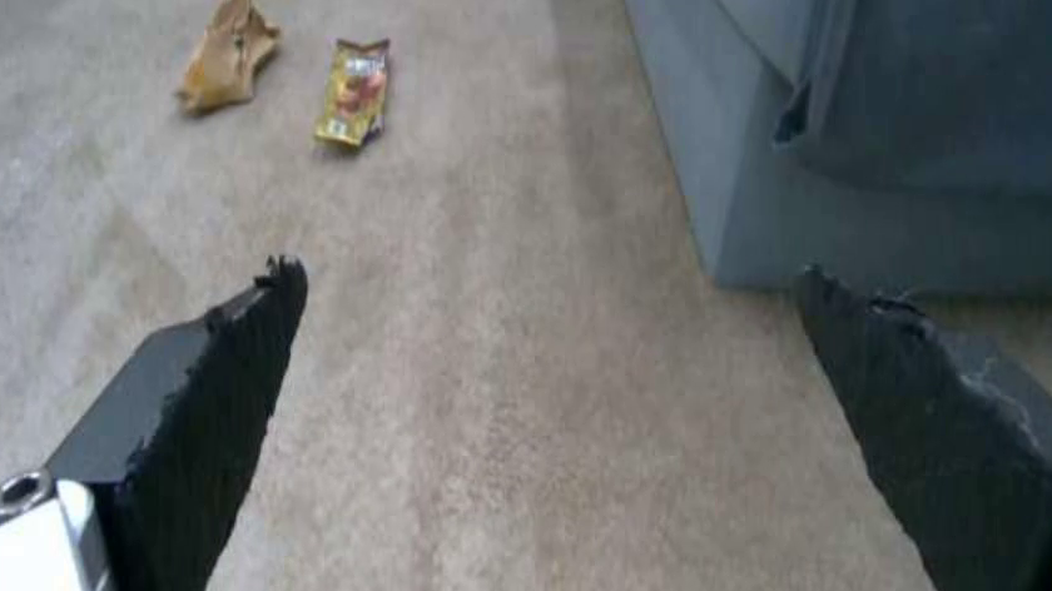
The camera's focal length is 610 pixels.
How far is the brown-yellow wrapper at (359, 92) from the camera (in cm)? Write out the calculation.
Real span ≈ 7.9 cm
Edge pixels: (327, 84), (384, 99)
Span in pixels = √((384 − 327)² + (99 − 84)²) = 59 px
Distance = focal length × real span / span in pixels = 610 × 7.9 / 59 = 81.7 cm
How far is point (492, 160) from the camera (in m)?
0.71
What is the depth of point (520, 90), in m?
0.81
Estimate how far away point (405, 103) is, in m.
0.79
